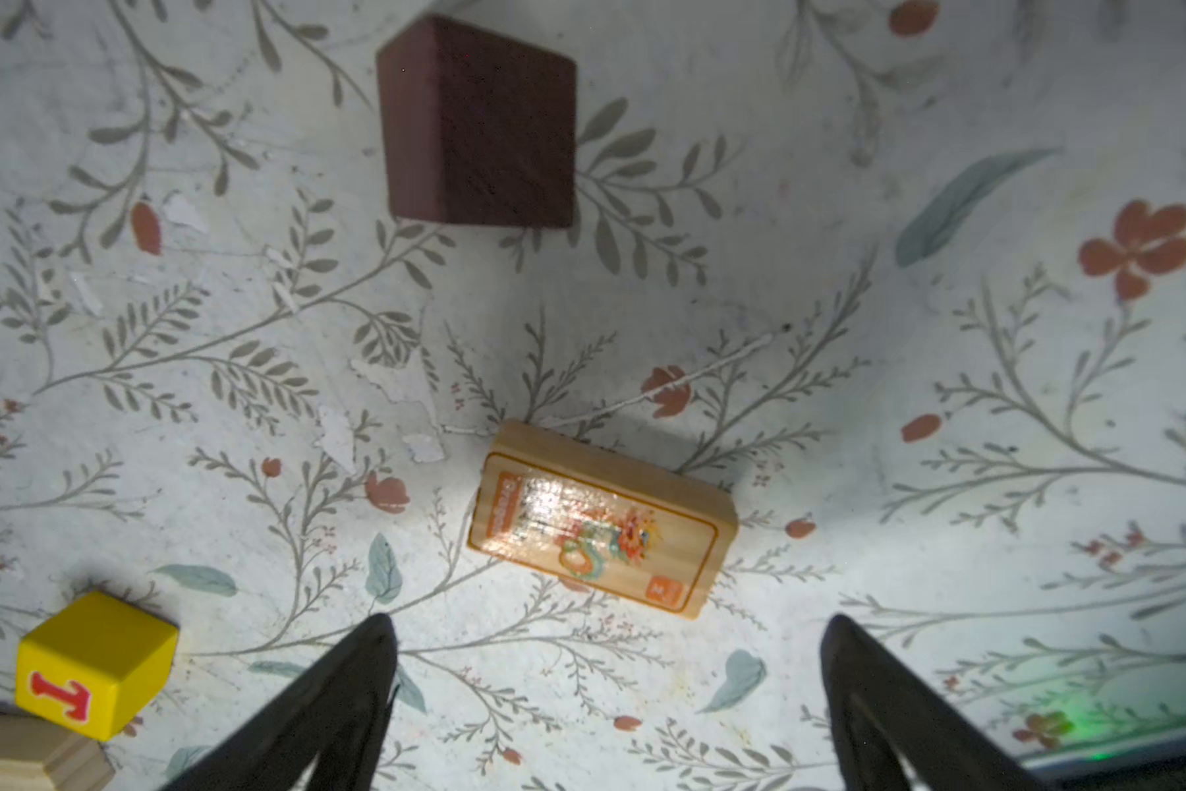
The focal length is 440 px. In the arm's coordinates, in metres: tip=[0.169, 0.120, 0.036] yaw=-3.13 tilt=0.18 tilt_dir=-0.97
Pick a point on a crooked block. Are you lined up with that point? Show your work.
Crooked block: pixel (94, 657)
Spot straight below the gripper: (613, 582)
Gap right in the picture ≈ -0.151 m
Gap up in the picture ≈ -0.033 m
Picture right, in the arm's axes = (cos(yaw), sin(yaw)) = (cos(-3.13), sin(-3.13)) = (-1.000, -0.012)
Picture up, in the arm's axes = (-sin(yaw), cos(yaw)) = (0.012, -1.000)
Move = gap right · picture right + gap up · picture up = -0.151 · (-1.000, -0.012) + (-0.033) · (0.012, -1.000) = (0.151, 0.035) m
Goal = tip + move = (0.169, 0.120) + (0.151, 0.035) = (0.320, 0.155) m
Distance to move = √(0.151² + 0.035²) = 0.155 m
Lined up (within 0.02 m)? 0.155 ≥ 0.02, so no
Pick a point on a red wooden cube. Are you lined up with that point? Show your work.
Red wooden cube: pixel (476, 94)
Spot straight below the gripper: (613, 582)
Gap right in the picture ≈ -0.023 m
Gap up in the picture ≈ 0.098 m
Picture right, in the arm's axes = (cos(yaw), sin(yaw)) = (cos(-3.13), sin(-3.13)) = (-1.000, -0.012)
Picture up, in the arm's axes = (-sin(yaw), cos(yaw)) = (0.012, -1.000)
Move = gap right · picture right + gap up · picture up = -0.023 · (-1.000, -0.012) + 0.098 · (0.012, -1.000) = (0.024, -0.098) m
Goal = tip + move = (0.169, 0.120) + (0.024, -0.098) = (0.193, 0.022) m
Distance to move = √(0.024² + (-0.098)²) = 0.101 m
Lined up (within 0.02 m)? 0.101 ≥ 0.02, so no
